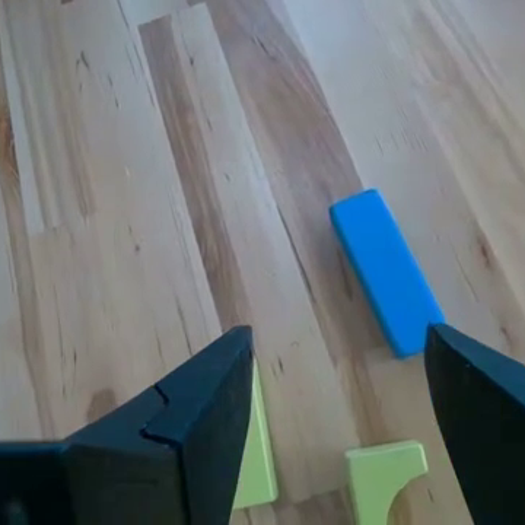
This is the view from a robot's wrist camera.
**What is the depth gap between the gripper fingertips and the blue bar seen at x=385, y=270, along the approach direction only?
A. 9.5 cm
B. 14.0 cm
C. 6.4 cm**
A.

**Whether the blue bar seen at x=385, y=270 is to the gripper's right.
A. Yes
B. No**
A.

